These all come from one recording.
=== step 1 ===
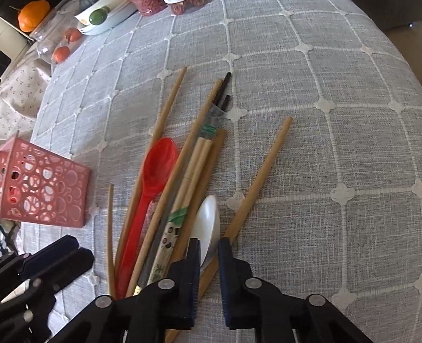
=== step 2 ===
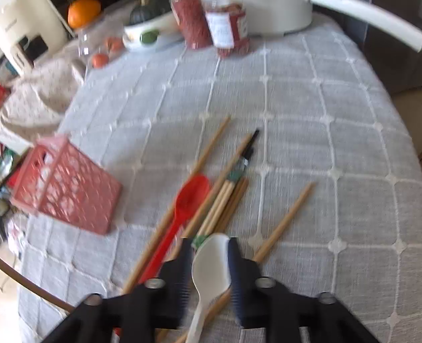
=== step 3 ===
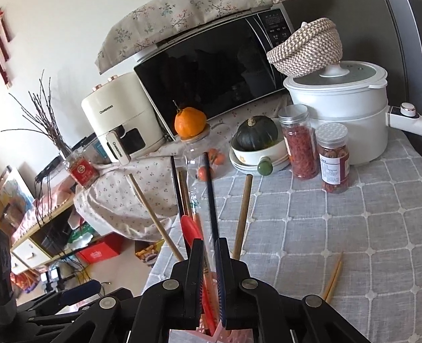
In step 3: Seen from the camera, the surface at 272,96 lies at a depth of 22 inches.
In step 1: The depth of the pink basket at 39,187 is 5 inches.
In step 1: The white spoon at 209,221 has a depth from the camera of 5 inches.
